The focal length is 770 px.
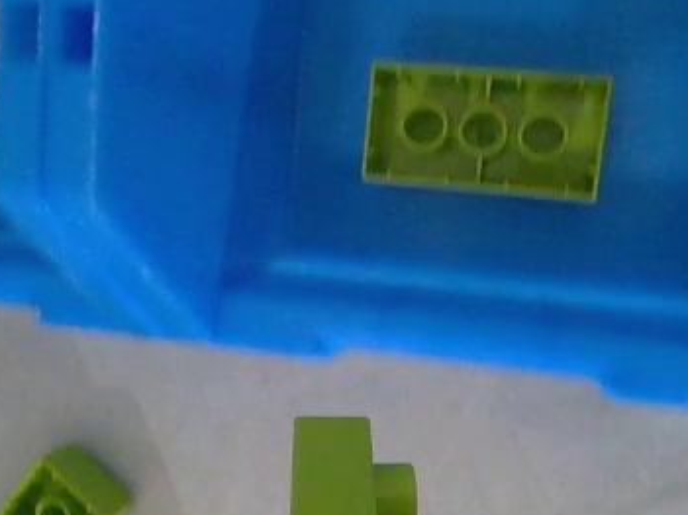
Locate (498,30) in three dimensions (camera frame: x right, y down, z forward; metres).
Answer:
(0.045, -0.066, 0.230)

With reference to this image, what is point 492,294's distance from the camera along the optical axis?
0.742ft

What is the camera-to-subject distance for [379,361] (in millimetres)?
246

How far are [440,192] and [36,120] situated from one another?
12.4 cm

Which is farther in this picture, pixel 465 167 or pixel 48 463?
pixel 48 463

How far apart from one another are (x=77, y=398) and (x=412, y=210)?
13.7 cm

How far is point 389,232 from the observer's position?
9.37 inches

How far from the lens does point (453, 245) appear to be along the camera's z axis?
9.22 inches

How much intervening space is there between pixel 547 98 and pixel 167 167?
104 millimetres

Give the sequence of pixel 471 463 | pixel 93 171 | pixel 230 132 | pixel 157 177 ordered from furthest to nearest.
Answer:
pixel 471 463
pixel 230 132
pixel 157 177
pixel 93 171

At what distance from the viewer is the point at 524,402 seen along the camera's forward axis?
0.236 meters

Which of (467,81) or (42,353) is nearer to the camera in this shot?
(467,81)

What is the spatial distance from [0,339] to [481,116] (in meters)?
0.187

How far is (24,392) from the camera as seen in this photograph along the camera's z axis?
0.277 metres

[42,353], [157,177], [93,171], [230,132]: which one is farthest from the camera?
[42,353]

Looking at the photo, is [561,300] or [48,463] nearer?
[561,300]

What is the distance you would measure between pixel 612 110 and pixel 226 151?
0.111 metres

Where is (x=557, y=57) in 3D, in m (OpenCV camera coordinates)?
(0.061, -0.057, 0.226)

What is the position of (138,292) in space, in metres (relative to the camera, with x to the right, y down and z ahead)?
(-0.046, 0.008, 0.171)

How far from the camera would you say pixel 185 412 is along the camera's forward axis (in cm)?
26.3

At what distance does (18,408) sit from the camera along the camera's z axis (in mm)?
278

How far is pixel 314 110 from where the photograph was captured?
0.242 m

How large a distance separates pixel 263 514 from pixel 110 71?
16.8 cm
